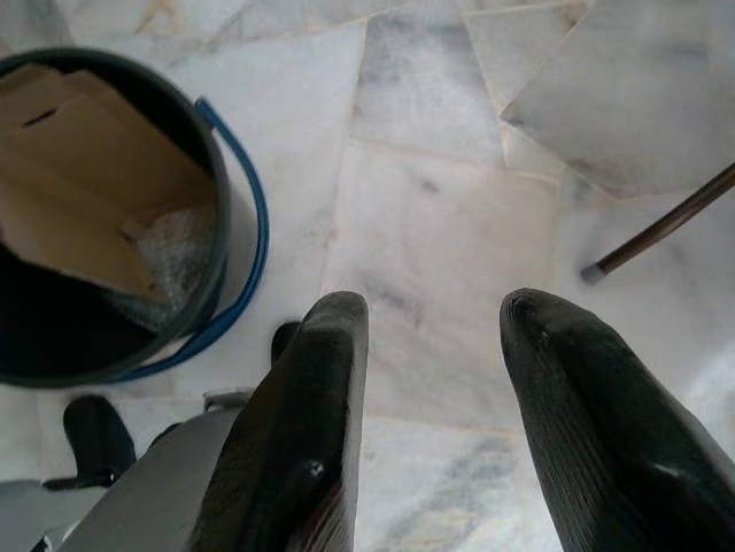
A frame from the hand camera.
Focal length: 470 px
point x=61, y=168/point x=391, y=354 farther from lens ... Point x=391, y=354.
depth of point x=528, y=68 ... 66 cm.
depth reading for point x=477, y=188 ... 64 cm.
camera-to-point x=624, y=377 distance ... 6 cm.
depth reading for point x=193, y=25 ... 67 cm.
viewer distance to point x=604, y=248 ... 63 cm.
